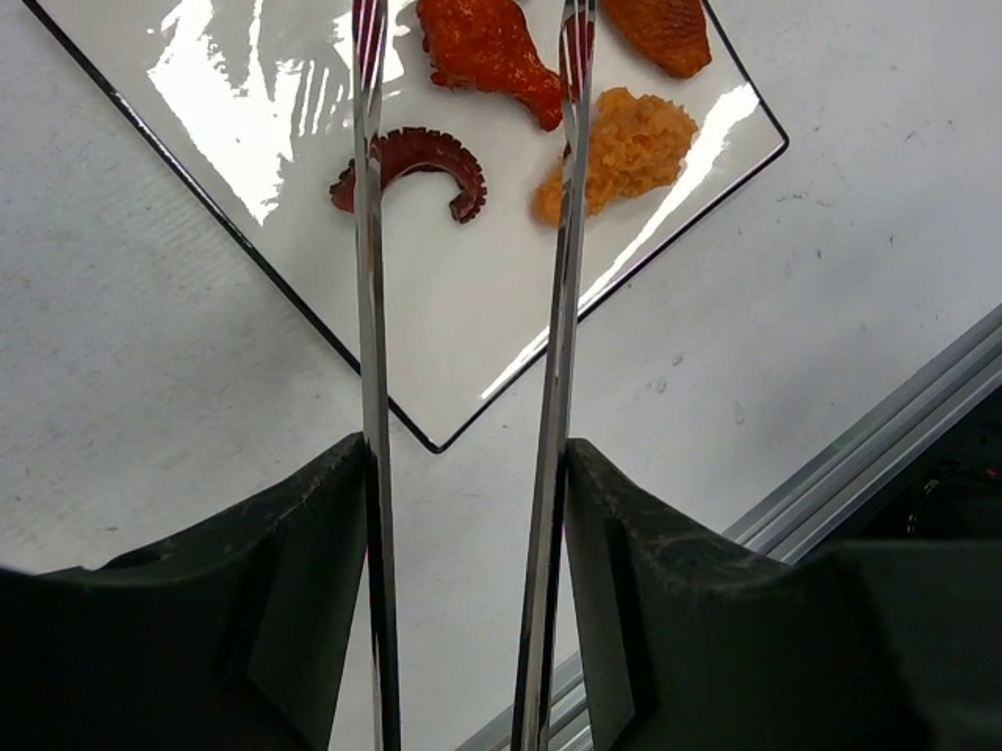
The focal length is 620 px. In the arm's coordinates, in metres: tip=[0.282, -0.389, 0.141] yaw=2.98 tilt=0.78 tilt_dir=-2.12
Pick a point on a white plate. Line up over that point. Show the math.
White plate: pixel (235, 85)
Going straight down, the gripper lands at: (382, 375)
Gap right in the picture ≈ -0.050 m
Gap up in the picture ≈ 0.109 m
Picture right, in the arm's axes = (cos(yaw), sin(yaw)) = (cos(2.98), sin(2.98)) = (-0.987, 0.161)
Picture up, in the arm's axes = (-sin(yaw), cos(yaw)) = (-0.161, -0.987)
Move = gap right · picture right + gap up · picture up = -0.050 · (-0.987, 0.161) + 0.109 · (-0.161, -0.987) = (0.032, -0.116) m
New position = tip + move = (0.282, -0.389) + (0.032, -0.116) = (0.314, -0.505) m
Distance to move = √(0.032² + (-0.116)²) = 0.120 m
Lined up already (within 0.02 m)? 0.120 ≥ 0.02, so no
